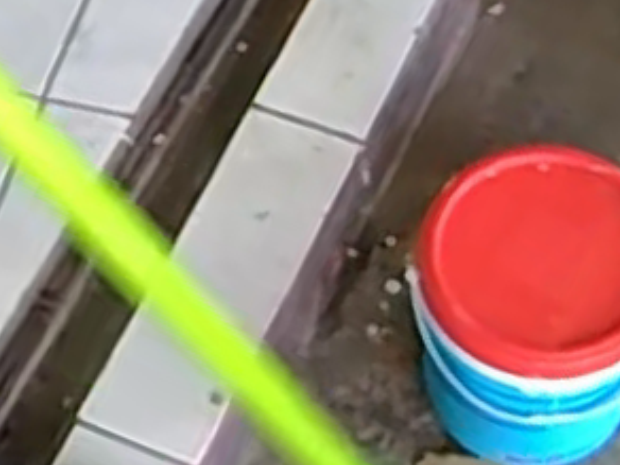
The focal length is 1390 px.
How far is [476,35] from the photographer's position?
128.6cm

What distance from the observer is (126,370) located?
1025mm

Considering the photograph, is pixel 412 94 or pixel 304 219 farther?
pixel 412 94

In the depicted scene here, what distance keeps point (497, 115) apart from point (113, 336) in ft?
1.341

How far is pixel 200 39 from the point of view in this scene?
1.179 m

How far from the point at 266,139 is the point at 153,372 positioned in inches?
8.76

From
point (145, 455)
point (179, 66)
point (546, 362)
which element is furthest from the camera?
point (179, 66)

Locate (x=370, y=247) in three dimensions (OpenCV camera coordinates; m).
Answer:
(0.051, 0.013, 1.180)

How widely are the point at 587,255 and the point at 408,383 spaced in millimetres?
240

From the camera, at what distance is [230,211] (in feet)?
3.590

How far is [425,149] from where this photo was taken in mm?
1227

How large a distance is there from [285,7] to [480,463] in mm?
420

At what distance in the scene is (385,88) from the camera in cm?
114.9

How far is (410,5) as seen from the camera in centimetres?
118.1

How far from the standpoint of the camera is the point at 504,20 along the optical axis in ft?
4.214

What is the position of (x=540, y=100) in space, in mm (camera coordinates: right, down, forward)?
(208, -119, 1245)

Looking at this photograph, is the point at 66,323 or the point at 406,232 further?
the point at 406,232

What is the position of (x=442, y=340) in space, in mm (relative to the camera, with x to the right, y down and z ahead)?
(90, 74, 942)

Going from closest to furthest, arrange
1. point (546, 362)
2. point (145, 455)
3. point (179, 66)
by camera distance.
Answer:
point (546, 362), point (145, 455), point (179, 66)

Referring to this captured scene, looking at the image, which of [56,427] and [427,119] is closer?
[56,427]

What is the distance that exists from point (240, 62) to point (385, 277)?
0.709ft

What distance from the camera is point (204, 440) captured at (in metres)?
1.008

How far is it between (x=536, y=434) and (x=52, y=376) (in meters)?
0.357
